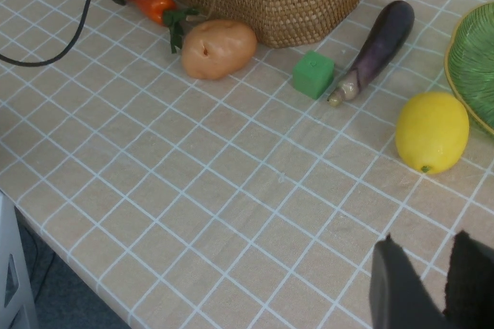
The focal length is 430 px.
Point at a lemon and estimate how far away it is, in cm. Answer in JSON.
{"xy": [432, 133], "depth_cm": 40.1}
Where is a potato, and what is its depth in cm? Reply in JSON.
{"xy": [219, 45], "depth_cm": 50.6}
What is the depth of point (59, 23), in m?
0.652
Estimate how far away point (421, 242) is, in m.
0.407
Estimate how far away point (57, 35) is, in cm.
63.8
